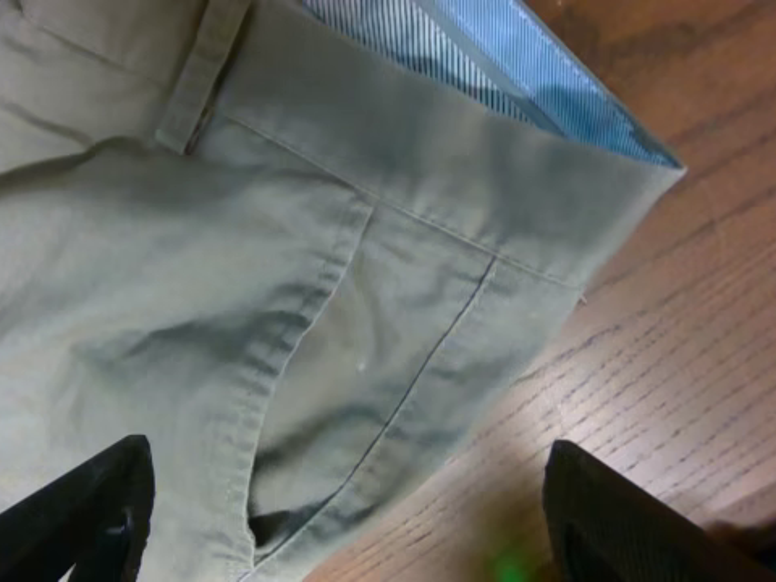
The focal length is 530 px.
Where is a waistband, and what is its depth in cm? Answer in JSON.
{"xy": [539, 196], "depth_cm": 16.2}
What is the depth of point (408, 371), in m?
0.187
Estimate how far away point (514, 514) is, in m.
0.204
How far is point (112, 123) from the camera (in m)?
0.166
